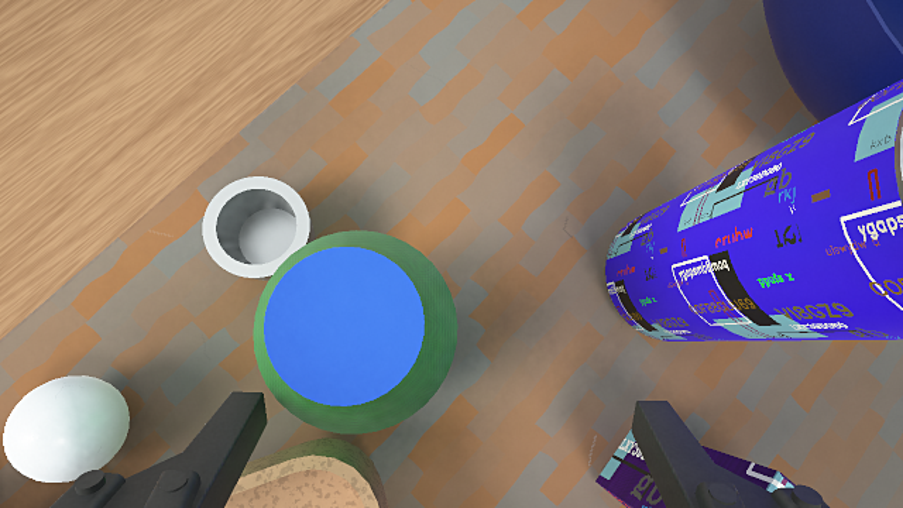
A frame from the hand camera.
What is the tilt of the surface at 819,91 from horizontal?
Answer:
roughly 68 deg
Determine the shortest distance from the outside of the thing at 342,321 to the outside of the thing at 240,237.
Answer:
roughly 1.0 cm
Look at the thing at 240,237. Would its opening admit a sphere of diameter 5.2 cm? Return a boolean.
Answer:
false
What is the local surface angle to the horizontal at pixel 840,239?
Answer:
roughly 90 deg
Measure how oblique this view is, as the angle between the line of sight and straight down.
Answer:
roughly 11 deg
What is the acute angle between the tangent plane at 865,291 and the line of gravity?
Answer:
roughly 0 deg
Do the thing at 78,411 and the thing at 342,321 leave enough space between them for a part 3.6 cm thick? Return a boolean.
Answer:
true
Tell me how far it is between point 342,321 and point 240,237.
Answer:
roughly 11.8 cm
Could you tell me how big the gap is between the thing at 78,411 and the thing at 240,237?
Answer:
roughly 5.3 cm
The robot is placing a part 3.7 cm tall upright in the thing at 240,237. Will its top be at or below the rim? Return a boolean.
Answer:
false
